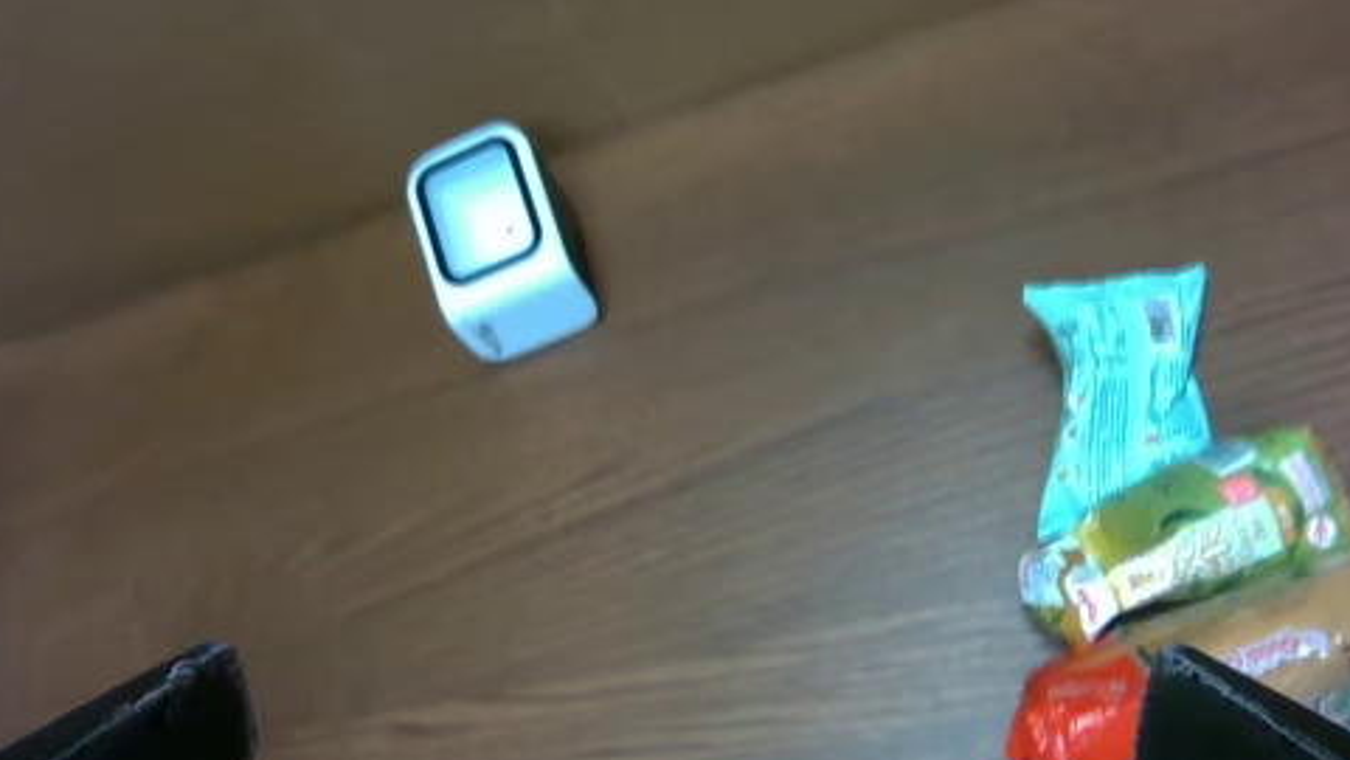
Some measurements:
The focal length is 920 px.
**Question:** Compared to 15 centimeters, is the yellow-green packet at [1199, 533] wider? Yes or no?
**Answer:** no

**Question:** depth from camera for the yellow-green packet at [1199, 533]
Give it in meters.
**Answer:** About 0.38 meters from the camera.

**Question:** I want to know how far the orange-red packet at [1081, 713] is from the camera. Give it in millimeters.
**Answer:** 353 millimeters, roughly.

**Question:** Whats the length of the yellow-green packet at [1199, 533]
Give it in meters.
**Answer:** It's 0.14 meters long.

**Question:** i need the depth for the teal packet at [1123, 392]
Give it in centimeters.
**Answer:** 44 centimeters from the camera.

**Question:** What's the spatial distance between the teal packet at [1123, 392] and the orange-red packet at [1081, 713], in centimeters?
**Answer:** 16 centimeters or so.

